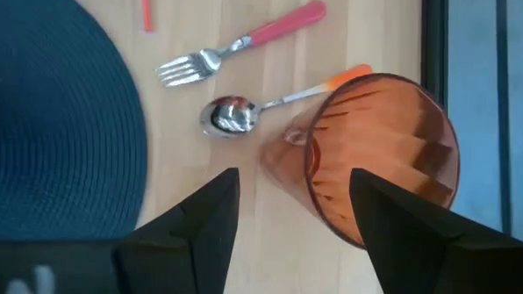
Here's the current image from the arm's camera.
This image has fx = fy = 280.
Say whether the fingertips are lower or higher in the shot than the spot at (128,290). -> Higher.
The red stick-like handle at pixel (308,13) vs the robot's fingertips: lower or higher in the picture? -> Higher.
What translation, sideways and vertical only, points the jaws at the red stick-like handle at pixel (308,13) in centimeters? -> 3.2 centimeters to the right, then 6.9 centimeters up.
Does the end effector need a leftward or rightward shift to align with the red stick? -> Left.
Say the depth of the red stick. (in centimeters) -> 23.3 centimeters.
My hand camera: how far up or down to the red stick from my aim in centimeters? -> 7.5 centimeters up.
